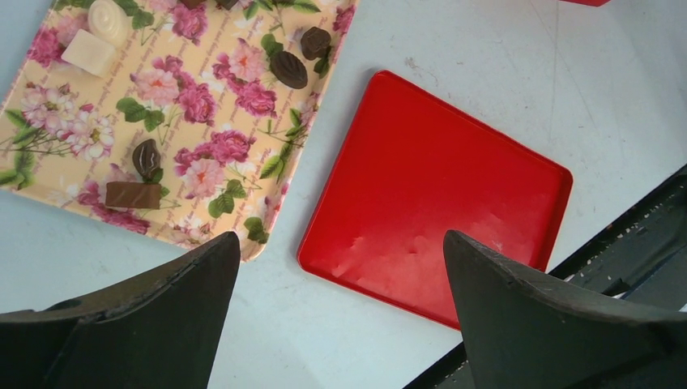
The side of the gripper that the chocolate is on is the left.
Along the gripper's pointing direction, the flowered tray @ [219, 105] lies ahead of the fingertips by 16.7 cm.
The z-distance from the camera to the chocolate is 26.8 cm.
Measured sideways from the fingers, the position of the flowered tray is 10.5 cm to the left.
